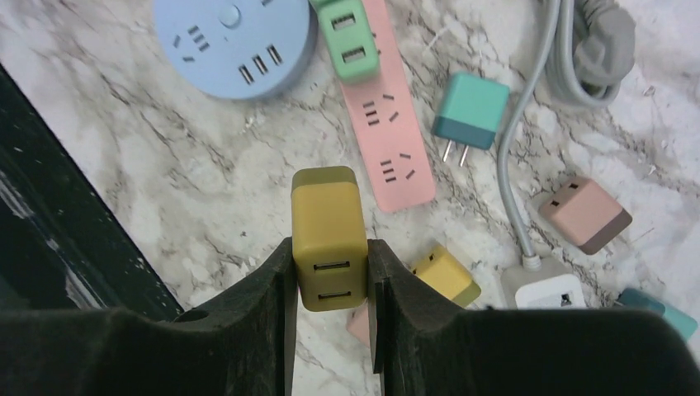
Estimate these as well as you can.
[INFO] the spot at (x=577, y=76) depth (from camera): 23.1 centimeters
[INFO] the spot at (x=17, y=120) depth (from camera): 29.4 centimeters
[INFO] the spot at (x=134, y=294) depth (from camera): 32.5 centimeters
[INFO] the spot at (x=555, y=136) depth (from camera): 26.8 centimeters
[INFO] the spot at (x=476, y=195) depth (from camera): 28.3 centimeters
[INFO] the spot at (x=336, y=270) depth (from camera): 12.7 centimeters
